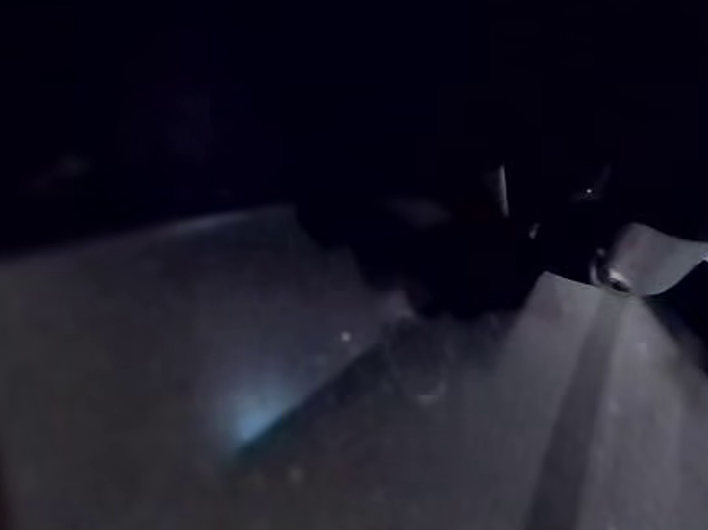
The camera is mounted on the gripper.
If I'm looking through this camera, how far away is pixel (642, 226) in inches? 3.3 in
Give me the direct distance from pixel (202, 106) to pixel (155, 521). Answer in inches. 2.2 in
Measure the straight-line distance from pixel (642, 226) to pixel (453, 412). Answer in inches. 1.8 in
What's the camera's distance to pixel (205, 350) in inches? 2.7 in
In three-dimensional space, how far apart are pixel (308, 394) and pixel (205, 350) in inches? 0.6 in
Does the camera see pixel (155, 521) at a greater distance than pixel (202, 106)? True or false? false
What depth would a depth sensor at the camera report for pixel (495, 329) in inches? 3.9 in
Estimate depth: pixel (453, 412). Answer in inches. 3.2 in
